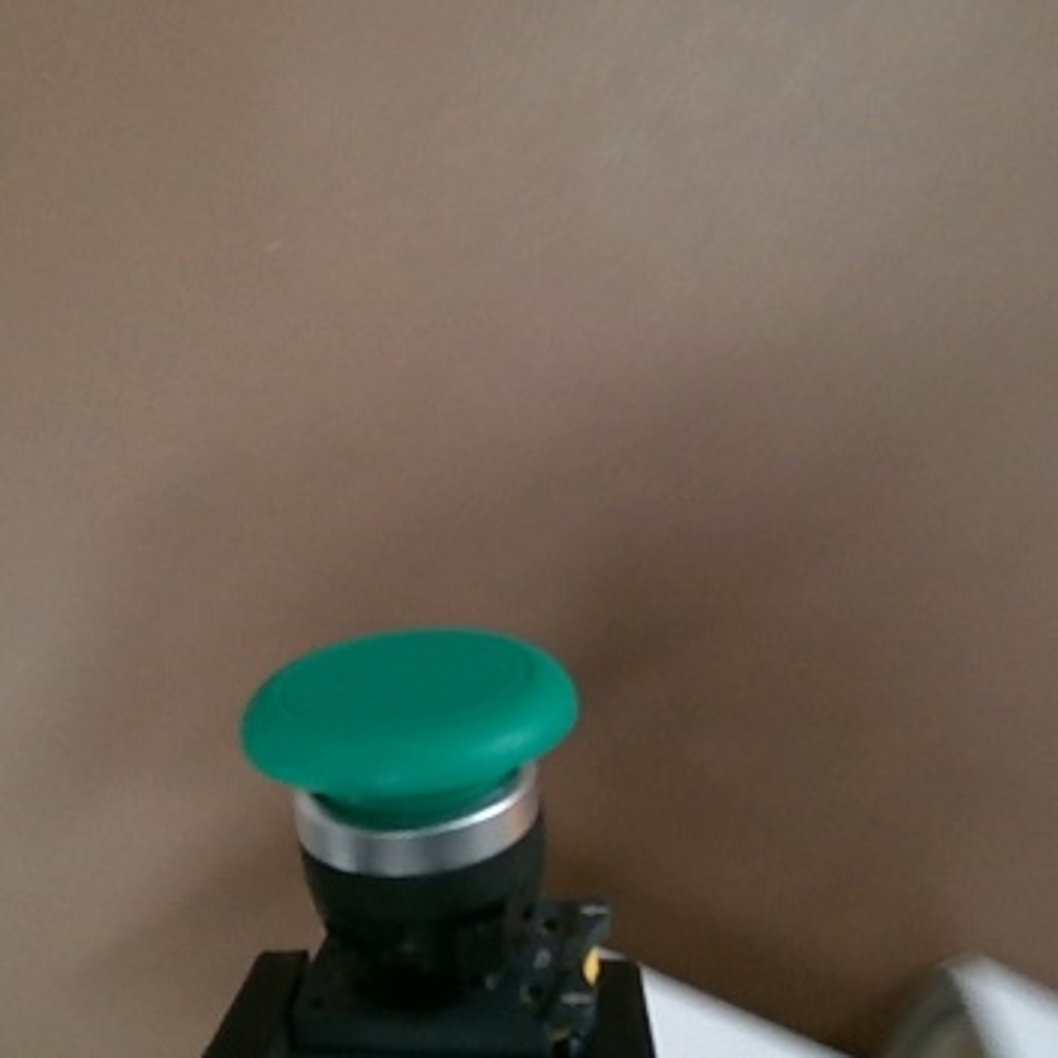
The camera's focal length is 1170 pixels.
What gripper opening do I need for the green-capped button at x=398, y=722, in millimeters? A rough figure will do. 37 mm
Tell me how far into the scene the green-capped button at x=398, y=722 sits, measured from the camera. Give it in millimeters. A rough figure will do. 133 mm
